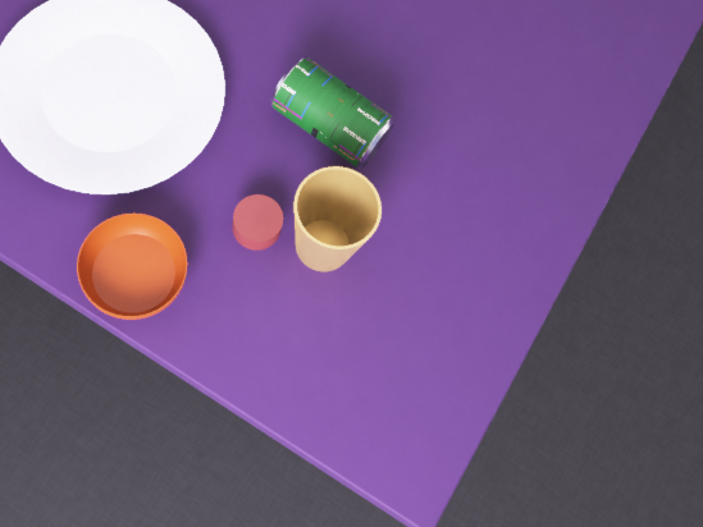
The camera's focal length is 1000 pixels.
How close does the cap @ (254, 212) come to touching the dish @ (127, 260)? approx. 5.7 centimeters
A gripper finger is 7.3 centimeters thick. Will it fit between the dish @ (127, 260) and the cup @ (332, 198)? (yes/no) yes
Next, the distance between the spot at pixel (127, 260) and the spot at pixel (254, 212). approx. 13.7 centimeters
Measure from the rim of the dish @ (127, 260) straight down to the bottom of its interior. approx. 2.9 centimeters
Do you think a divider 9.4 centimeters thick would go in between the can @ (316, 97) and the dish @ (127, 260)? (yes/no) yes
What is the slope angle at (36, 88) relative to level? approx. 16 deg
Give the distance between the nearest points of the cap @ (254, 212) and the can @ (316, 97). approx. 8.5 centimeters
